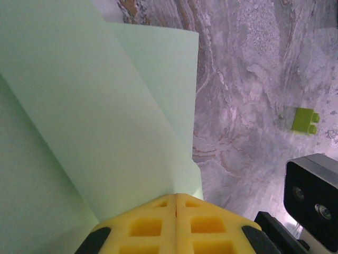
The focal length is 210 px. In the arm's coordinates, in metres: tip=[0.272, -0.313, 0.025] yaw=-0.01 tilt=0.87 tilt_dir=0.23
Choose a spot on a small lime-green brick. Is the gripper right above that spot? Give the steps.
Small lime-green brick: at (306, 120)
Spot straight below the gripper: (158, 196)
Offset right in the picture ≈ 0.249 m
Offset up in the picture ≈ -0.006 m (measured in the arm's xy plane; from this camera angle, the point appears above the landing spot)
Picture right, in the arm's axes = (cos(yaw), sin(yaw)) = (cos(-0.01), sin(-0.01)) = (1.000, -0.010)
Picture up, in the arm's axes = (-sin(yaw), cos(yaw)) = (0.010, 1.000)
Move = offset right × picture right + offset up × picture up = 0.249 × (1.000, -0.010) + (-0.006) × (0.010, 1.000) = (0.249, -0.008) m
New position = tip + move = (0.272, -0.313) + (0.249, -0.008) = (0.521, -0.321) m
Length of the move = √(0.249² + (-0.008)²) = 0.249 m
Lined up (within 0.02 m)? 0.249 ≥ 0.02, so no
